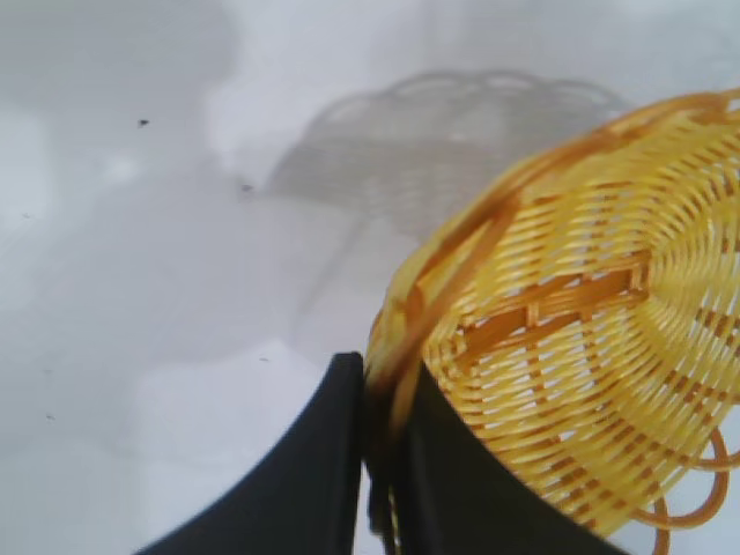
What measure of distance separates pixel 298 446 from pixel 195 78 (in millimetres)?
171

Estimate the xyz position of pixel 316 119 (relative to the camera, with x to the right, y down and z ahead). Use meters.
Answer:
(-0.024, -0.055, 0.231)

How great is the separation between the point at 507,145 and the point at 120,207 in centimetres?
15.3

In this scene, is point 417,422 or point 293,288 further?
point 293,288

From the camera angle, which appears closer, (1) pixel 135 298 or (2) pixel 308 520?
(2) pixel 308 520

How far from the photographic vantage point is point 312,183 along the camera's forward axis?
23.6 cm

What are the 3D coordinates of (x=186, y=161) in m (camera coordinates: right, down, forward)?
(-0.071, -0.037, 0.222)

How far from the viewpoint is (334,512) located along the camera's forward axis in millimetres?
69

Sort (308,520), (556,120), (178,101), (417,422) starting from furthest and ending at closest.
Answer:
(556,120) → (178,101) → (417,422) → (308,520)

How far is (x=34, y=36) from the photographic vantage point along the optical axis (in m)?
0.206

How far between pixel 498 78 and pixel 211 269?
0.139 m

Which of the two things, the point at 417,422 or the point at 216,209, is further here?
the point at 216,209

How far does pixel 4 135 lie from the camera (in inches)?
8.05

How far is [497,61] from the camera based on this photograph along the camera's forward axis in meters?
0.242

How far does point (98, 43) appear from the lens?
0.210 m

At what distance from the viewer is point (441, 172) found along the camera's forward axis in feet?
0.808

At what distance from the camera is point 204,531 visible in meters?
0.064

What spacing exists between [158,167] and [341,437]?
6.45 inches

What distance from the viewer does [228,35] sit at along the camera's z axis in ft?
0.713

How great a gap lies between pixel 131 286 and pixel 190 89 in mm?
77

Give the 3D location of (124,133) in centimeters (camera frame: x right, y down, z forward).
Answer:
(-9.1, -4.6, 21.5)

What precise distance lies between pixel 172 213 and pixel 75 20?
0.073 m

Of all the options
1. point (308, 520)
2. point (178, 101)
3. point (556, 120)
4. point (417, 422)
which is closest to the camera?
point (308, 520)
